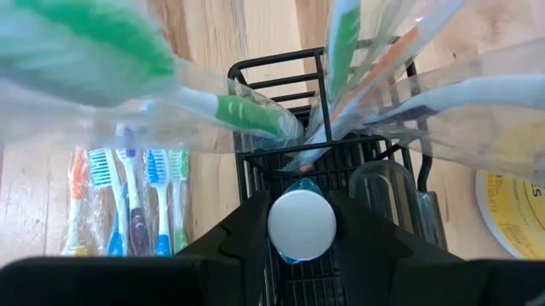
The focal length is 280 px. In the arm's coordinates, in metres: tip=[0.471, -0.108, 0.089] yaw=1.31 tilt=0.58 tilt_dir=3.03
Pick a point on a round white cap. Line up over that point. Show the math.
Round white cap: at (301, 223)
Where the gripper would land: (299, 200)
Error right in the image: about 0.001 m
Error up in the image: about -0.008 m
Image right, in the arm's axes = (cos(yaw), sin(yaw)) = (cos(1.31), sin(1.31)) = (0.258, 0.966)
Image up, in the arm's axes = (-sin(yaw), cos(yaw)) = (-0.966, 0.258)
Move = error right * image right + error up * image up = 0.001 * (0.258, 0.966) + (-0.008) * (-0.966, 0.258) = (0.008, -0.001) m
Goal = tip + move = (0.471, -0.108) + (0.008, -0.001) = (0.479, -0.109) m
Distance to move = sqrt(0.008^2 + (-0.001)^2) = 0.008 m
Lined up to begin with (within 0.02 m)? 0.008 < 0.02, so yes
